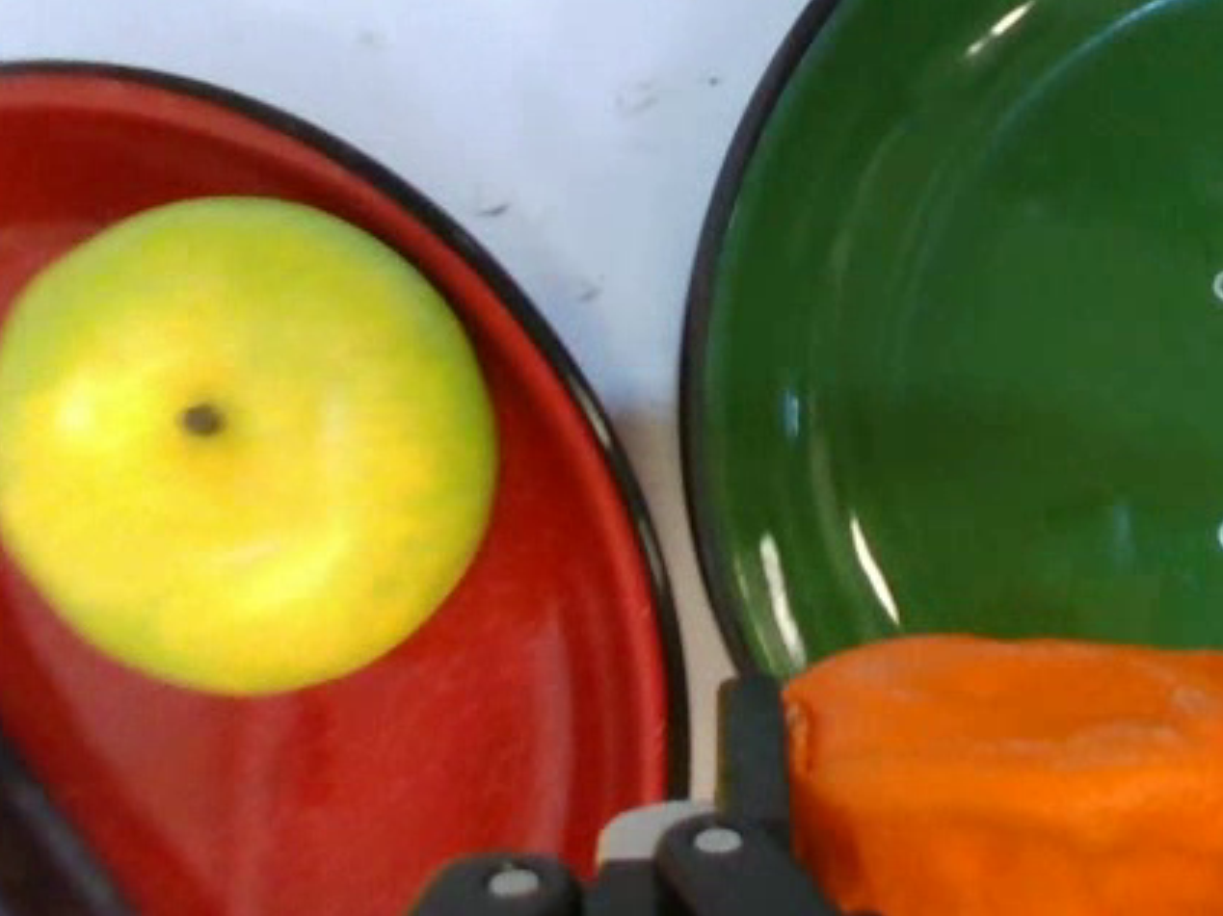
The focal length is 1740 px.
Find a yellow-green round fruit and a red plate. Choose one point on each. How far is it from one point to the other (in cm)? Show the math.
Yellow-green round fruit: at (238, 440), depth ~ 26.9 cm
Red plate: at (495, 723), depth ~ 33.1 cm
Offset in the image plane ~ 6.2 cm
Depth offset = 33.1 - 26.9 = 6.2 cm
Distance = sqrt(offset in the image plane**2 + depth offset**2) = sqrt(6.2**2 + 6.2**2) = 8.8 cm
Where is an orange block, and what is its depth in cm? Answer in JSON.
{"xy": [1042, 830], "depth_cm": 15.5}
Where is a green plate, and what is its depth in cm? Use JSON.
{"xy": [1131, 111], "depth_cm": 31.0}
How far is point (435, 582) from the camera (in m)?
0.290
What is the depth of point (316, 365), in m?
0.270
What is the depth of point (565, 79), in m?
0.332
